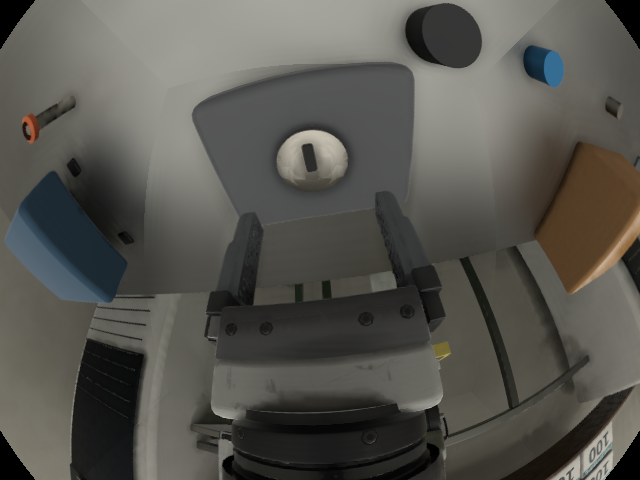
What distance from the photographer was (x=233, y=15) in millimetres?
119

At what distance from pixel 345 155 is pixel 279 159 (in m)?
0.051

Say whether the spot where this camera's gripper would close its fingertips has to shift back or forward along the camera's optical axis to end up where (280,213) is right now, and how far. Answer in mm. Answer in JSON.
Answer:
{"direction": "forward", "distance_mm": 87}

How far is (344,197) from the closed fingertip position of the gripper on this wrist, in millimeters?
83

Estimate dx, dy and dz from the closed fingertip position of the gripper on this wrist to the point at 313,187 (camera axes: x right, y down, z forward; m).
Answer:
(-0.003, -0.026, 0.047)

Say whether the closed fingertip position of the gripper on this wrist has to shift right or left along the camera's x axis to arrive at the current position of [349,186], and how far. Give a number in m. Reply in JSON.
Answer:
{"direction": "right", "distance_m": 0.029}

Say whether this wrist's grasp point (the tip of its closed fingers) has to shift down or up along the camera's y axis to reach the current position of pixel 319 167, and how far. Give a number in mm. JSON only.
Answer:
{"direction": "up", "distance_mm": 38}

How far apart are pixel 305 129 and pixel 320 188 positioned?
0.167 feet

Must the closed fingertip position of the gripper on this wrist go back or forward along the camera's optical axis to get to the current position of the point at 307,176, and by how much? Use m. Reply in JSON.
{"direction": "forward", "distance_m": 0.039}

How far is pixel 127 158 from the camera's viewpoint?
0.209 metres

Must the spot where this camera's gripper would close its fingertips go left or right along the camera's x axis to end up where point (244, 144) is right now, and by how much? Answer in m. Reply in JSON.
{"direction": "left", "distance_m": 0.057}

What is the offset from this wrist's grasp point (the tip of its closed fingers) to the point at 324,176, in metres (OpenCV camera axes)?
(0.006, -0.033, 0.040)

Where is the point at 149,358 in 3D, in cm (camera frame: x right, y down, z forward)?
(-79.5, 55.3, 72.9)

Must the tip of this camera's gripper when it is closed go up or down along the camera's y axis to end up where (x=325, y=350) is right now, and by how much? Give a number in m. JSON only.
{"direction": "down", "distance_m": 0.048}

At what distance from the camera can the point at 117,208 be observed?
265 mm

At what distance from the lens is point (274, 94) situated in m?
0.133

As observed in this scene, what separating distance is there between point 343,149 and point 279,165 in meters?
0.051

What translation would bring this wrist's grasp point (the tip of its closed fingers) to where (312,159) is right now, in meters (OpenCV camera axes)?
(-0.003, -0.039, 0.020)

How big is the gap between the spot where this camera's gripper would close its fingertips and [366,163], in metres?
0.081

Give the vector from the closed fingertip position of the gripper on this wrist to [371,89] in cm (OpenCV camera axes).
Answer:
(3.9, -9.1, 0.3)
